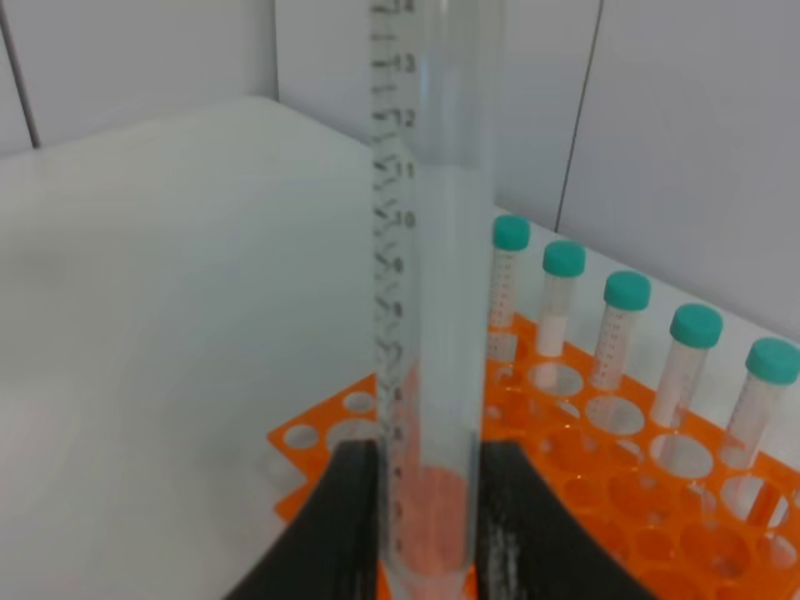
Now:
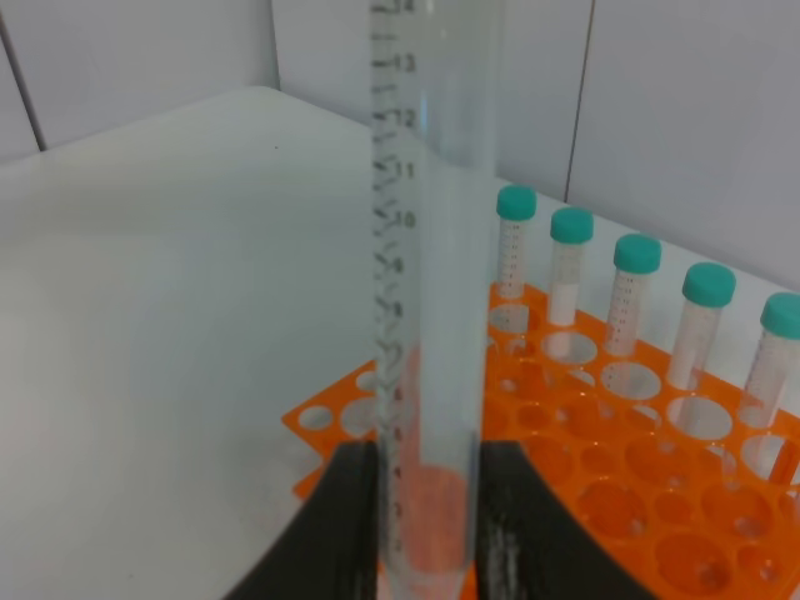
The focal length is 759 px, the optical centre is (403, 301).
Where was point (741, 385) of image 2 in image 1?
[724, 426]
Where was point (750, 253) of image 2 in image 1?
[736, 293]
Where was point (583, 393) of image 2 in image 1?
[567, 424]
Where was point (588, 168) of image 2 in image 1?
[580, 200]
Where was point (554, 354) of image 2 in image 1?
[540, 384]
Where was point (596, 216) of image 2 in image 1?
[589, 251]
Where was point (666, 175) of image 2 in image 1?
[657, 213]
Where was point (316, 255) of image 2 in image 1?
[308, 272]
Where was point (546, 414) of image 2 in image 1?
[531, 443]
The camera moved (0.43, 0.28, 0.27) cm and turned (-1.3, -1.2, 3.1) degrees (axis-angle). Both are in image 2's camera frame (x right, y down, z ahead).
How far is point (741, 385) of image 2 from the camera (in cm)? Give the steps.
Match in image 1: (724, 426)
Lens distortion: small
Without the rotation = (724, 426) rotated by (1.3, 1.2, -3.1) degrees = (748, 391)
Disparity in x = 748 − 741 = 7 px, too small to triangulate
Depth ≈ 44.1 cm
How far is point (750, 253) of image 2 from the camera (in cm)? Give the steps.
Match in image 1: (736, 293)
Lens distortion: small
Without the rotation = (736, 293) rotated by (1.3, 1.2, -3.1) degrees = (754, 257)
Disparity in x = 754 − 750 = 4 px, too small to triangulate
Depth ≈ 53.5 cm
